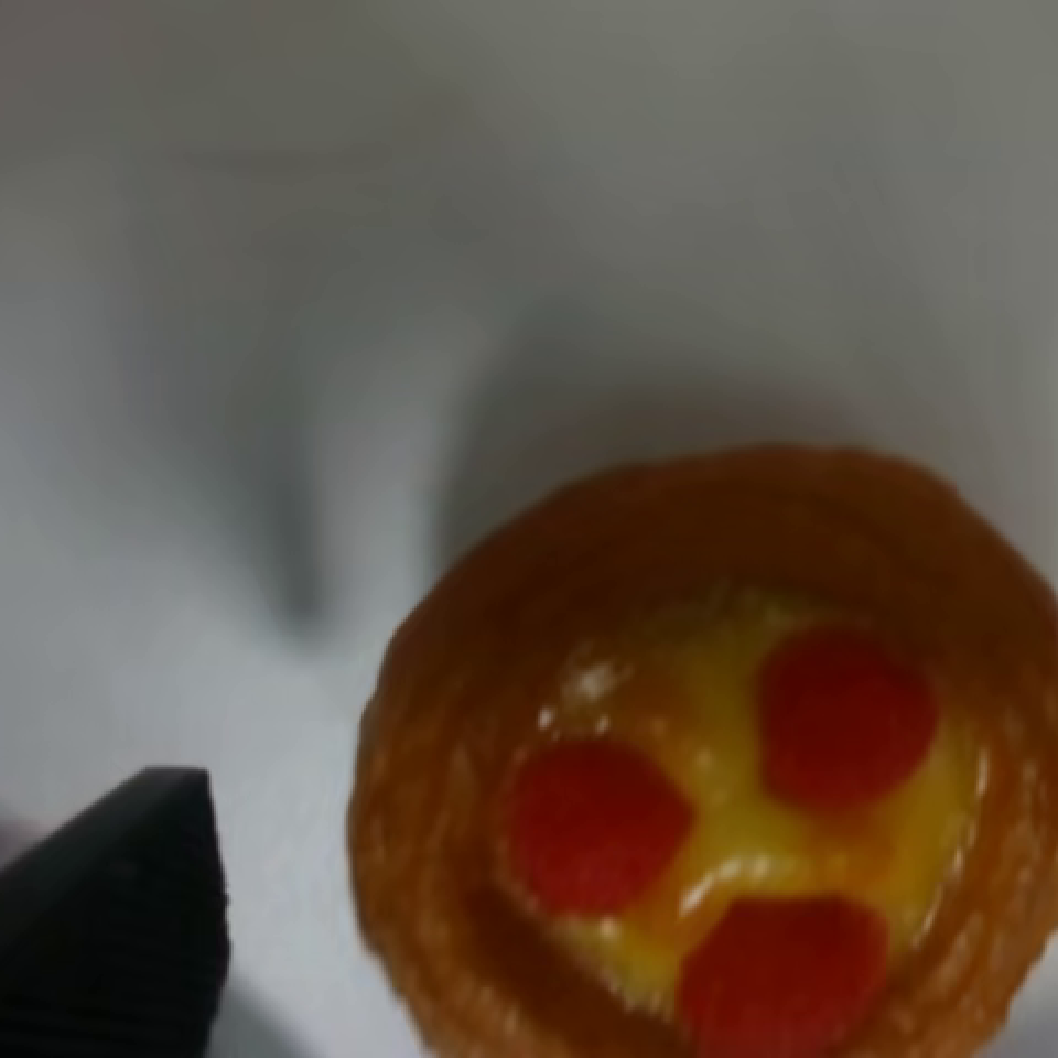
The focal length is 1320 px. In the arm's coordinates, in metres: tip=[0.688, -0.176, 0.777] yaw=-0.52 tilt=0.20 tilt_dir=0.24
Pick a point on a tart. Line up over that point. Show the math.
Tart: at (724, 761)
Spot straight below the gripper: (721, 878)
Error right in the image ≈ 0.000 m
Error up in the image ≈ 0.012 m
Image right, in the arm's axes = (cos(yaw), sin(yaw)) = (cos(-0.52), sin(-0.52)) = (0.868, -0.497)
Image up, in the arm's axes = (-sin(yaw), cos(yaw)) = (0.497, 0.868)
Move = error right · image right + error up · image up = 0.000 · (0.868, -0.497) + 0.012 · (0.497, 0.868) = (0.006, 0.010) m
Goal = tip + move = (0.688, -0.176) + (0.006, 0.010) = (0.694, -0.166) m
Distance to move = √(0.006² + 0.010²) = 0.012 m
Lined up already (within 0.02 m)? 0.012 < 0.02, so yes
